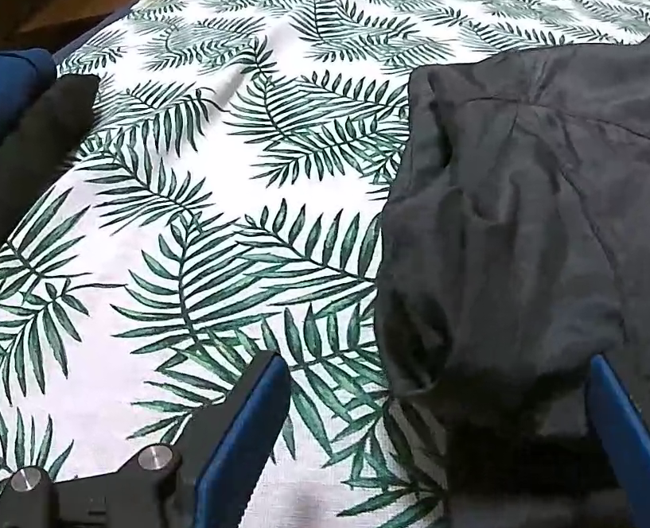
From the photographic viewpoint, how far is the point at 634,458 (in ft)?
0.238

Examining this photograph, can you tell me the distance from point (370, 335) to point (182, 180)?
17.8 centimetres

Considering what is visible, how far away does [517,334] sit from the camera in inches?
4.65

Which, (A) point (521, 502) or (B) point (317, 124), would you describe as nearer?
(A) point (521, 502)

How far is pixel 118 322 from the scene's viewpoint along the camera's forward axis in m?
0.214

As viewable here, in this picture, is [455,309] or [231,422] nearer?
[231,422]

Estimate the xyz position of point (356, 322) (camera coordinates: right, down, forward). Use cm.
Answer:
(1.3, 2.5, 20.8)

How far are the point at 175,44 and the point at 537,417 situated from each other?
21.58 inches

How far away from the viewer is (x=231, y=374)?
18.8 centimetres

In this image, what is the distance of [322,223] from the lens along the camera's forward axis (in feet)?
0.885

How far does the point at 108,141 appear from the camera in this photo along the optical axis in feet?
1.136

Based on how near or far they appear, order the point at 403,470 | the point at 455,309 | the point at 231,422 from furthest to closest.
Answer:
the point at 403,470, the point at 455,309, the point at 231,422

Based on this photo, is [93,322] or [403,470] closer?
[403,470]

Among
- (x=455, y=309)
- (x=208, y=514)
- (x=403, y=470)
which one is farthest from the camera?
(x=403, y=470)

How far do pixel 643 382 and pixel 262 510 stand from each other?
0.124 metres

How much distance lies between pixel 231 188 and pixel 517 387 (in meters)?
0.234

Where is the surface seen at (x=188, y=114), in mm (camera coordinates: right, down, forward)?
(-103, -106, 342)

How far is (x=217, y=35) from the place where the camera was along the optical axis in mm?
519

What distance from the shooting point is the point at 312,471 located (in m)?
0.159

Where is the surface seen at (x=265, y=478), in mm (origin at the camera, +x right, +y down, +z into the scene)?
(-23, 73, 159)

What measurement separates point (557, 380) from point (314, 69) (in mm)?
382

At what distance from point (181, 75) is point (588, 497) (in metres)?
0.461

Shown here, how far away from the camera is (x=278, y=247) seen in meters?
0.251
